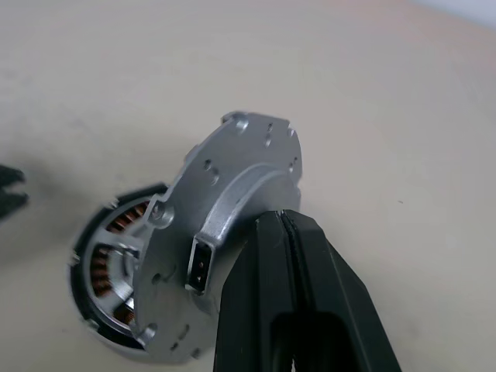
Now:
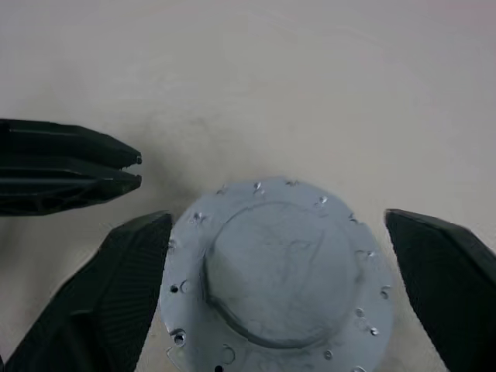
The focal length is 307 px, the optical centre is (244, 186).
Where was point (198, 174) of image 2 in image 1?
[96, 172]
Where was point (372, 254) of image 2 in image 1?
moved
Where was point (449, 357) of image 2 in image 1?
on the gripper
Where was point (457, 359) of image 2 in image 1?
on the gripper
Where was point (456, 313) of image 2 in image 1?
on the gripper
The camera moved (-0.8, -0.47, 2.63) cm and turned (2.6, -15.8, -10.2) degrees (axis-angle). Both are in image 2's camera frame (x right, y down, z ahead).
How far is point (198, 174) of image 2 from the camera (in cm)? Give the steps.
Same point in image 1: (96, 172)
Lens distortion: small
Without the rotation = (96, 172) rotated by (-2.6, 15.8, 10.2) degrees = (193, 170)
Shift in x = 193 - 198 = -5 px, too small to triangulate
Estimated depth ~ 20.0 cm
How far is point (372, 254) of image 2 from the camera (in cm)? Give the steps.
Same point in image 1: it moved, so can't triangulate
Estimated depth ~ 12.2 cm
